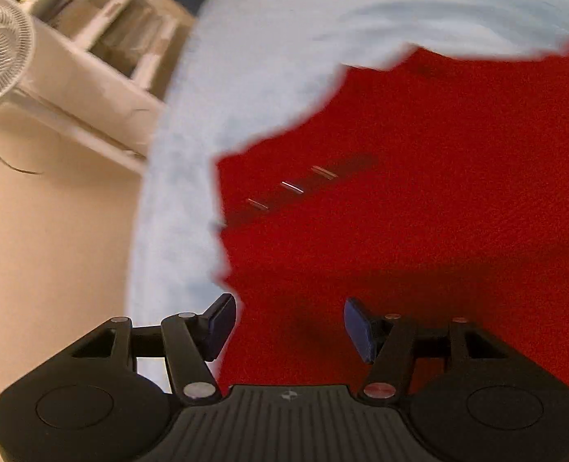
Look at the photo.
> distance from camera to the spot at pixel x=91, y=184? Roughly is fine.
833 millimeters.
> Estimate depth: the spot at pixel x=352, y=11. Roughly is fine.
417 millimeters.
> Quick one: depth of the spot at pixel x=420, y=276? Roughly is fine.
213 millimeters.
